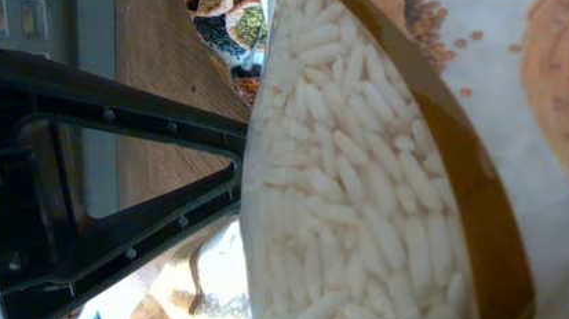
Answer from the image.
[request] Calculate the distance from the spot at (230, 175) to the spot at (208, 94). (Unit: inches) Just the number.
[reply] 2.4
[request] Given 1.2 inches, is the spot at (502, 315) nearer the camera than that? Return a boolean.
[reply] False
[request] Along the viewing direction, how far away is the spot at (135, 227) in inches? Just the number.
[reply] 5.0
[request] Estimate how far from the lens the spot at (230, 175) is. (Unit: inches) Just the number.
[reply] 5.2
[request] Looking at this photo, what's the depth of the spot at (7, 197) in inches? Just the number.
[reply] 4.2
